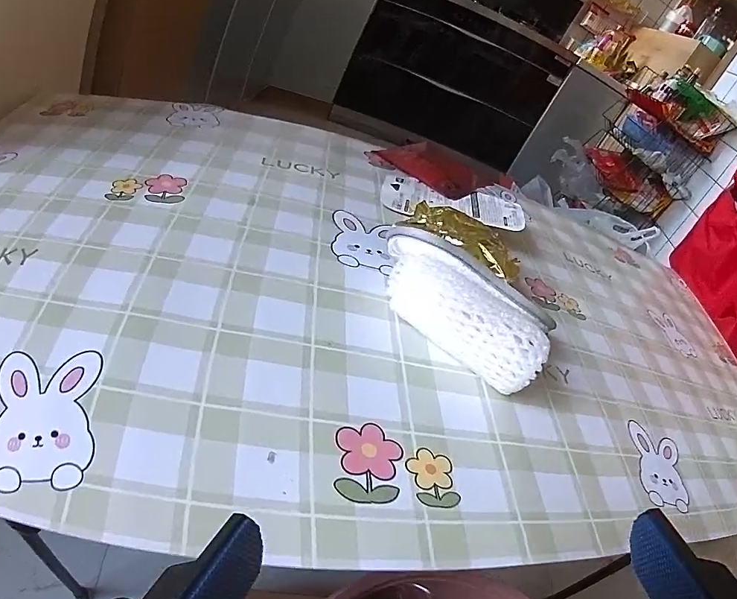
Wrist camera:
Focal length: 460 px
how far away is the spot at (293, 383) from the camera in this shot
11.0 inches

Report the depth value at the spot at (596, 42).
72.0 inches

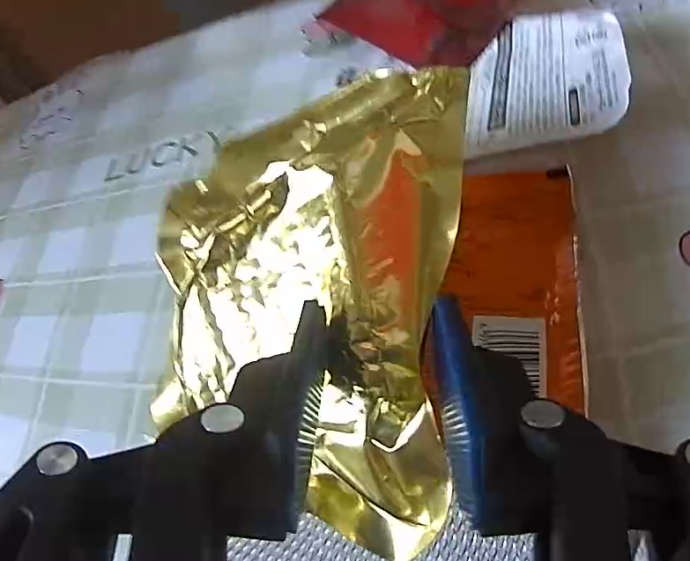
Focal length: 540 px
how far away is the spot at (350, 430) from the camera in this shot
4.7 inches

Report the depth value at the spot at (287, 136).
6.0 inches

